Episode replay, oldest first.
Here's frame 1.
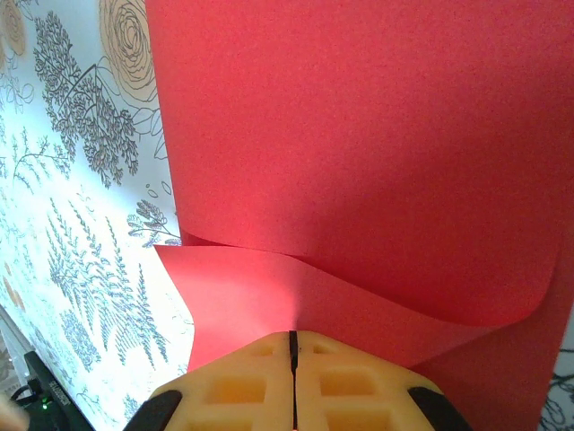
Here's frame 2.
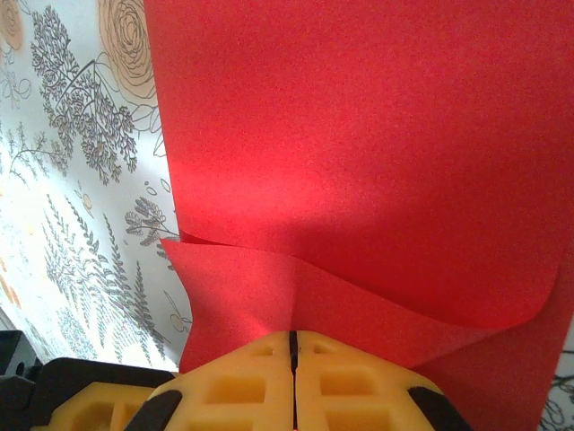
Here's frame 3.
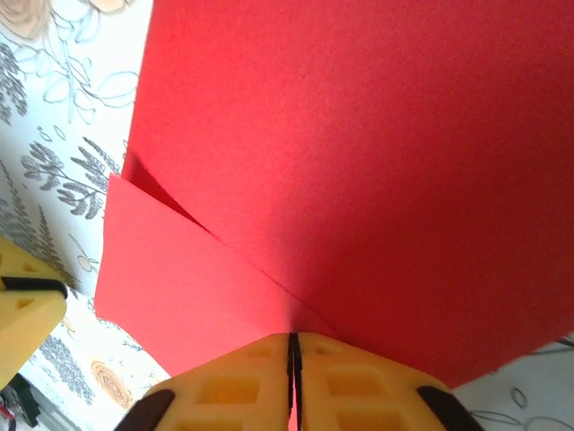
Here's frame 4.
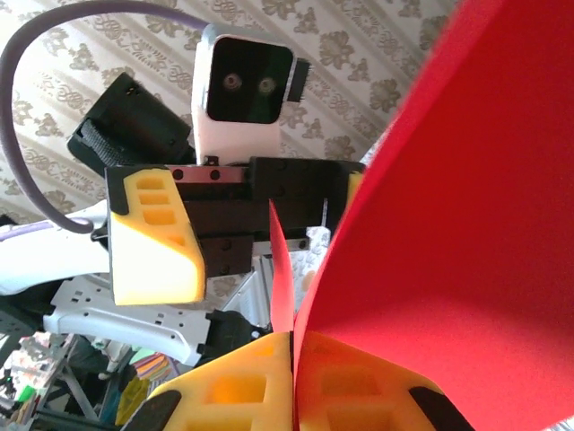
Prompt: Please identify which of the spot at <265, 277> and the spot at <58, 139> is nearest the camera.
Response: The spot at <58, 139>.

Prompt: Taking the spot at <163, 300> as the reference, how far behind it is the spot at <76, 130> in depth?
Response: 10.5 centimeters.

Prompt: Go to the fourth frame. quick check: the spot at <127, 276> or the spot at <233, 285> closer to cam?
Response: The spot at <127, 276>.

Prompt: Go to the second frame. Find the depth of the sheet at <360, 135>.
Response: 6.5 centimeters.

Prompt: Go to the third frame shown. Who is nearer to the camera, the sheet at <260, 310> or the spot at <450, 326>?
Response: The spot at <450, 326>.

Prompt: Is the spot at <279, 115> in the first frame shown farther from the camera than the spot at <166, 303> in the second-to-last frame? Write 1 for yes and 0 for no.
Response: 0

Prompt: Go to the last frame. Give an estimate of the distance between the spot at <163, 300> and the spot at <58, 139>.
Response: 65.9 centimeters.

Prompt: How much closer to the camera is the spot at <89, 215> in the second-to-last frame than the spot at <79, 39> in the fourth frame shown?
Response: 43.8 centimeters.

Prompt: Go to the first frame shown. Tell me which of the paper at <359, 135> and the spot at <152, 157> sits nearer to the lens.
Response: The paper at <359, 135>.

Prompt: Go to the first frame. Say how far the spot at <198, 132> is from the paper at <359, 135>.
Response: 4.7 centimeters.

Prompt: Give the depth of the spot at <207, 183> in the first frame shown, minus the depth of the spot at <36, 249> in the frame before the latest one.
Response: -7.1 centimeters.

